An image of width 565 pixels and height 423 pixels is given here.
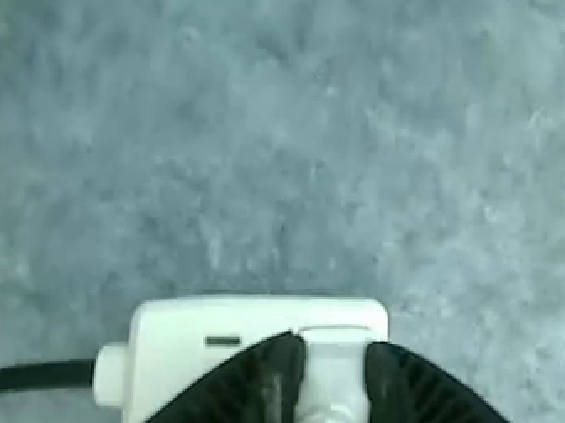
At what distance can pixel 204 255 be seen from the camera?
5.30 inches

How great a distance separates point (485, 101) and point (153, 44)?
5.0 centimetres

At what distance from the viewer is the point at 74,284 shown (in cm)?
14.2

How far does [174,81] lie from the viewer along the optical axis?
0.119 meters

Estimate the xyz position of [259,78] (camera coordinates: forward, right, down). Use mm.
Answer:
(116, -3, -20)

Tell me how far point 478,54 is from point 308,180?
0.034m

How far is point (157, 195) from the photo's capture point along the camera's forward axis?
130 mm

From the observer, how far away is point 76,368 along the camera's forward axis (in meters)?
0.151

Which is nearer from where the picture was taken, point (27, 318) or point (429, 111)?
point (429, 111)

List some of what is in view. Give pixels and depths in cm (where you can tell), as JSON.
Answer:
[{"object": "white plug", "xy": [330, 403], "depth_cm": 11.2}, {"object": "white outlet block", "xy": [246, 324]}]

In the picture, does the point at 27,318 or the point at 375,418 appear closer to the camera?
the point at 375,418

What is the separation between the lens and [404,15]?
10.8cm

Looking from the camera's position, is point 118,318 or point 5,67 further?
point 118,318

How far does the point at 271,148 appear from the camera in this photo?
122 mm

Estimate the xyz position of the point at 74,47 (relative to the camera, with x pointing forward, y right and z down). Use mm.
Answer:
(119, -31, -25)

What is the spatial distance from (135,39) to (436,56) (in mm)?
45

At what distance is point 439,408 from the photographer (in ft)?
0.345

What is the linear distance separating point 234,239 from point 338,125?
28 millimetres
